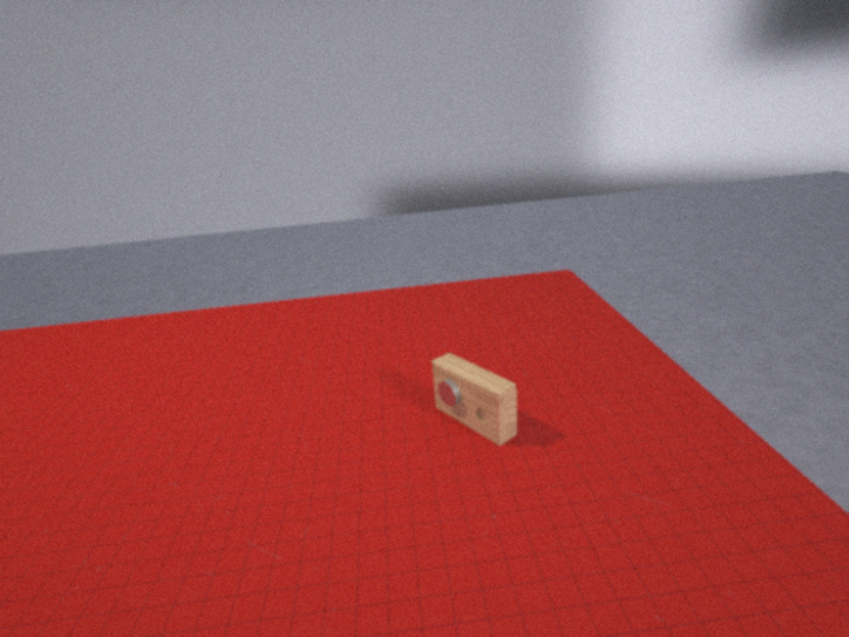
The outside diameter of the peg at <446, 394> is 2.3 centimetres.
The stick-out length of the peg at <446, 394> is 0.6 centimetres.
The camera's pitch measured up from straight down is 66 deg.
